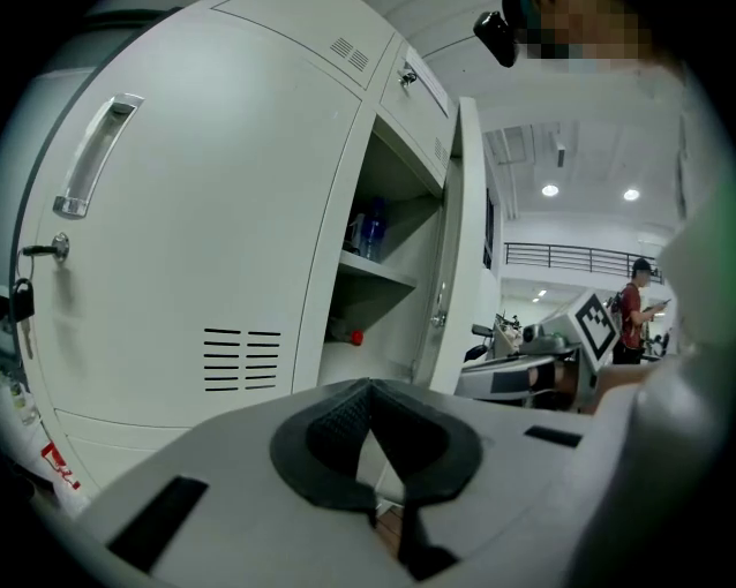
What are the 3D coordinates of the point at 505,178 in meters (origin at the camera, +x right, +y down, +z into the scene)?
(4.416, -3.727, 4.094)

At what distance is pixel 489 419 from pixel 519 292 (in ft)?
24.35

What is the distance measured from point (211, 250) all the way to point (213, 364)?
93 mm

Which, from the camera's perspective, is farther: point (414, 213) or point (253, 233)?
point (414, 213)

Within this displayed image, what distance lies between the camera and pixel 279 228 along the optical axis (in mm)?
139

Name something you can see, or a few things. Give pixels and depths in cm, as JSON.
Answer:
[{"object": "bottle", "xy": [372, 228], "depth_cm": 48.4}]

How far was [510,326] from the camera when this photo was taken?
4306 mm

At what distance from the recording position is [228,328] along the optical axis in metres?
0.12

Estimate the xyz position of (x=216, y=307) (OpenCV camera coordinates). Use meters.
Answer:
(-0.119, 0.010, 0.112)

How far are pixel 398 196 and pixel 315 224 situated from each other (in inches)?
14.80

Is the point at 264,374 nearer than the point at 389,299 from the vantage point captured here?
Yes

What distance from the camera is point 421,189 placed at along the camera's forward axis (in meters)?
0.39

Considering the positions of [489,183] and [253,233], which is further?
[489,183]

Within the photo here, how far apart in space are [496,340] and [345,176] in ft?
3.62

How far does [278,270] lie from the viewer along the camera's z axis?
0.14m

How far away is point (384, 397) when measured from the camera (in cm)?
8.8

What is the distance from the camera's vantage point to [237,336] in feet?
0.41

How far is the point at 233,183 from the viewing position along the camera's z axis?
0.10 meters
